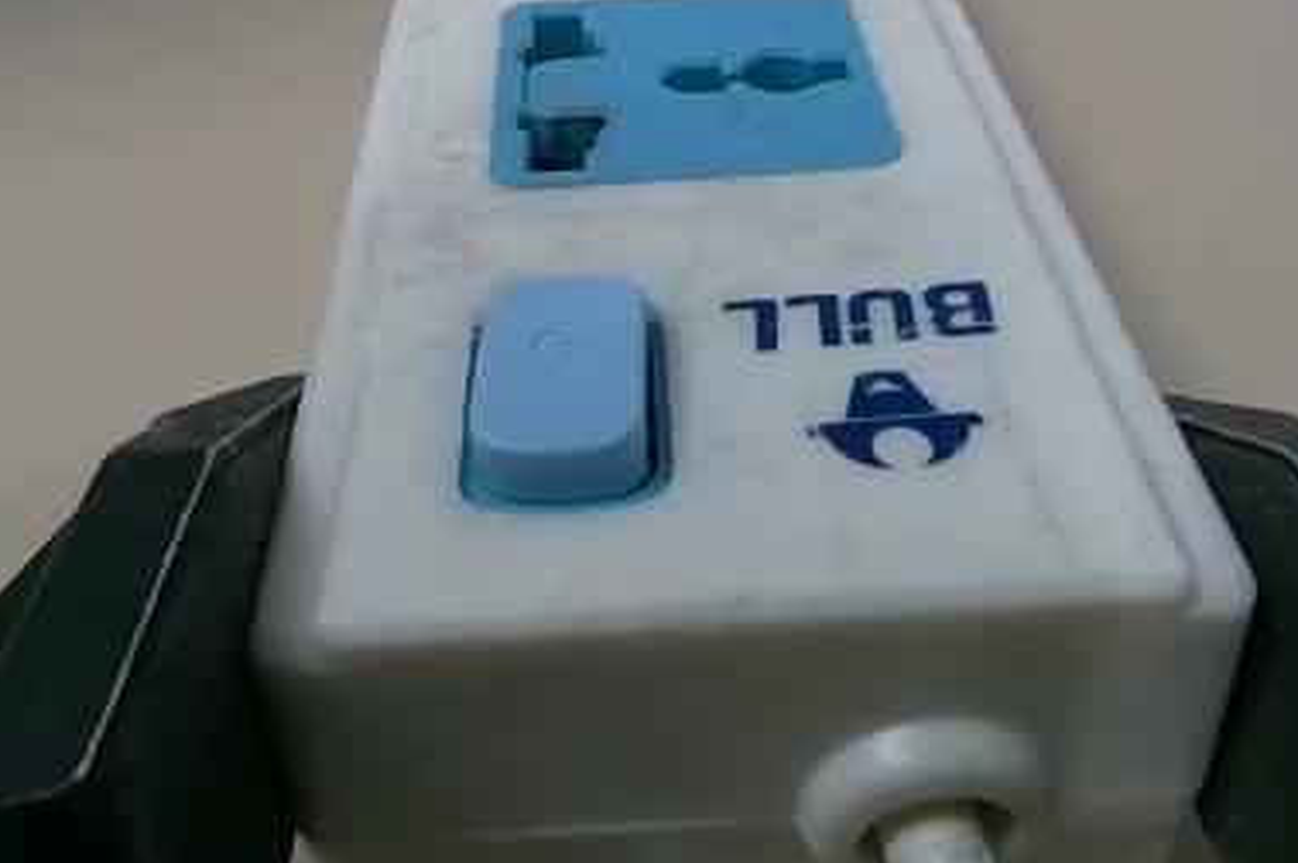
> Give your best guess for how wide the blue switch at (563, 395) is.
1.1 centimeters
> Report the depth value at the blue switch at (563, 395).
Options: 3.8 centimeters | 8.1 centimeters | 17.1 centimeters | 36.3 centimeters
8.1 centimeters
